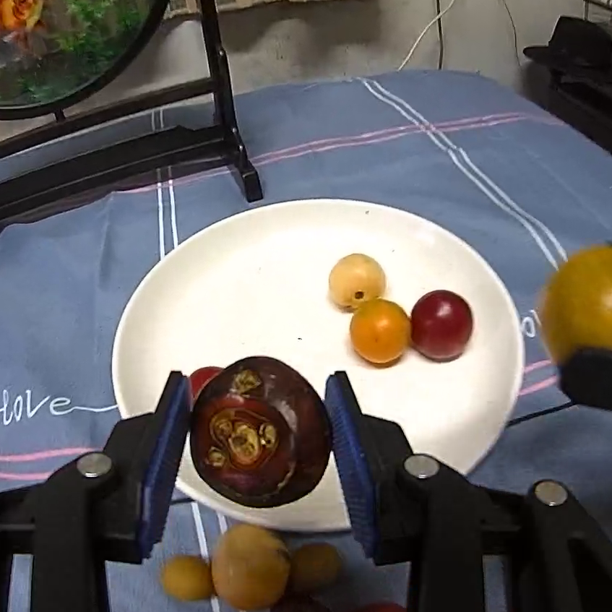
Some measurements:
1. Quick one: is the orange fruit at <378, 326> under 0.02 metres wide? Answer yes or no.
No.
2. Between the white plate at <241, 287> and the orange fruit at <378, 326>, which is further from where the shot was taken?
white plate
